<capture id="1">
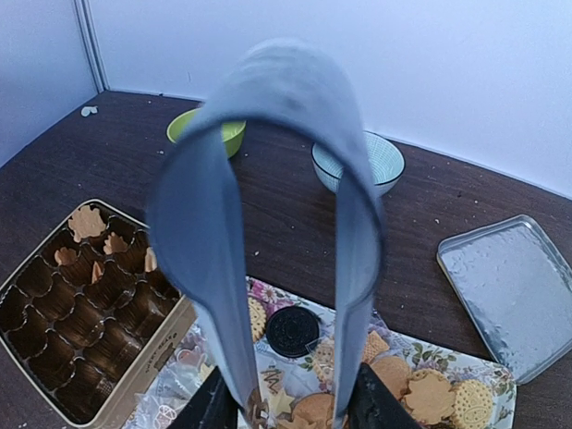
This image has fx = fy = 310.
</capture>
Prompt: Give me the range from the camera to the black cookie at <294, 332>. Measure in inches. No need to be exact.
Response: 10in.

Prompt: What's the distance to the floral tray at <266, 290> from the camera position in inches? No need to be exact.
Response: 11in.

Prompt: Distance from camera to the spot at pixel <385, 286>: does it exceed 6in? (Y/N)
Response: Y.

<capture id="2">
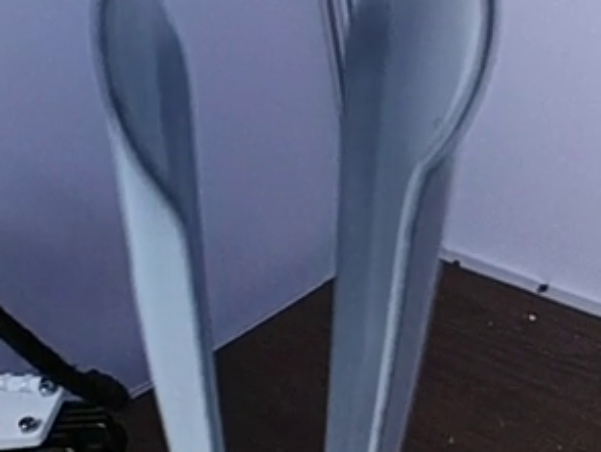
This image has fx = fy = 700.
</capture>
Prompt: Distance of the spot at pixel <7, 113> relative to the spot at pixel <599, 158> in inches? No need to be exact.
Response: 19in.

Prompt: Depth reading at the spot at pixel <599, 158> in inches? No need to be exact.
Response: 21in.

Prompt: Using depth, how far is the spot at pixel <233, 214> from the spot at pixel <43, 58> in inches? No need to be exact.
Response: 10in.

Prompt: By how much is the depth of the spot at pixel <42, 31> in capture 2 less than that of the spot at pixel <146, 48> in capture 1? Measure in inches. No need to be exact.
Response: 3in.

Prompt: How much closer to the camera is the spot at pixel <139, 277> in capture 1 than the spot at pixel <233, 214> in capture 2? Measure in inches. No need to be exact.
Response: 17in.

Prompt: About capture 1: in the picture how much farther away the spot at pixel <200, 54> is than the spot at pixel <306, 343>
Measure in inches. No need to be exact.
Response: 12in.

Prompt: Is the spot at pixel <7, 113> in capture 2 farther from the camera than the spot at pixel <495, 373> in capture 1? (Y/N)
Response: Y.

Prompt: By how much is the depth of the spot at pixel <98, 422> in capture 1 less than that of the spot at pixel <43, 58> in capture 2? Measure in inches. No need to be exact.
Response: 14in.

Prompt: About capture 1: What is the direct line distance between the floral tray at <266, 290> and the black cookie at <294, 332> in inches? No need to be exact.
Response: 2in.

